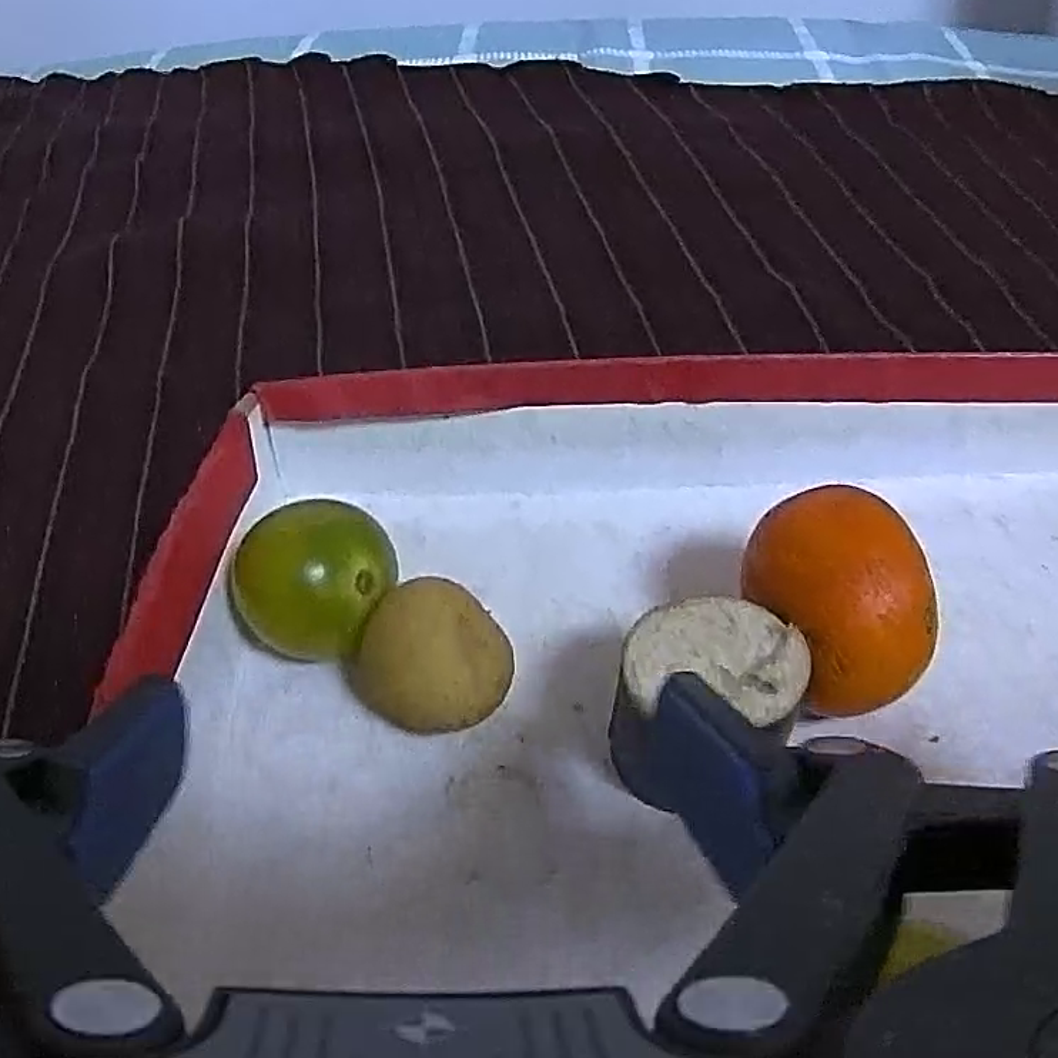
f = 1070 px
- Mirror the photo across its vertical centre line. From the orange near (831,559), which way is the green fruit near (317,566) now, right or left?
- right
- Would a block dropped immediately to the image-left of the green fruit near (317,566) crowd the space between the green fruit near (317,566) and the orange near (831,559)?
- no
